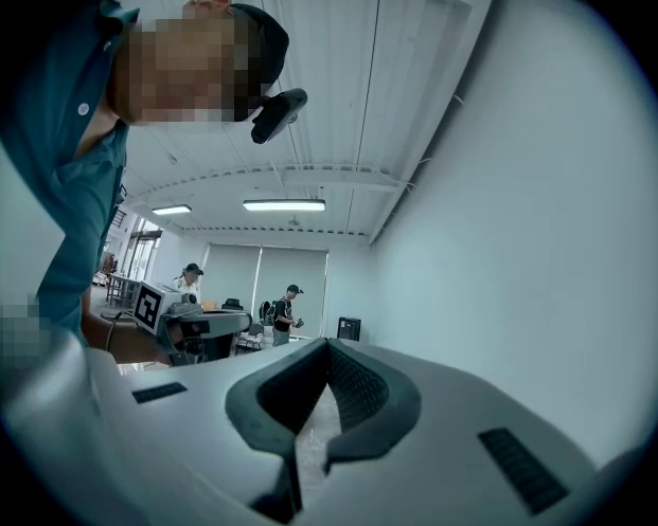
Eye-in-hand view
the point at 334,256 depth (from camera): 3.65 m.
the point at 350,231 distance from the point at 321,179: 1.82 m.
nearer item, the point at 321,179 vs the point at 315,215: The point at 321,179.
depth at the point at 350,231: 3.52 m.
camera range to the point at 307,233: 3.78 m.
